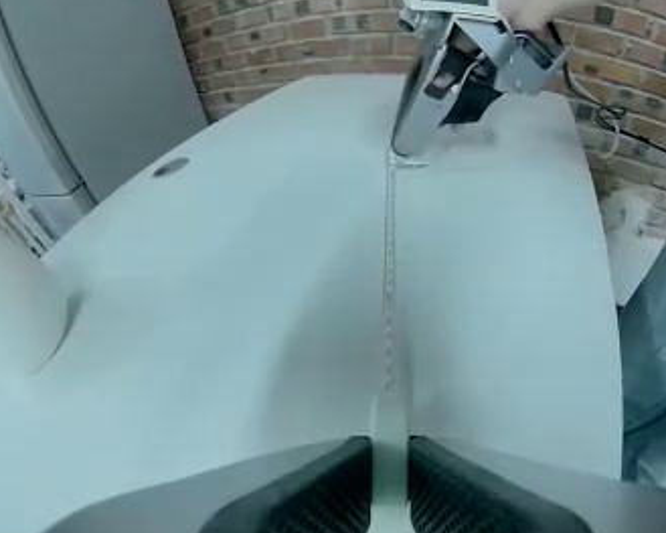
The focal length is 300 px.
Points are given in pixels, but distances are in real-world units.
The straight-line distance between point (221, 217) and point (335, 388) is 8.5 in.
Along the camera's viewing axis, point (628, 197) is 23.2 in out.
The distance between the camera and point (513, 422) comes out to 4.8 in.
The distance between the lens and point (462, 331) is 6.5 in.
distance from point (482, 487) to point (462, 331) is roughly 4.4 in
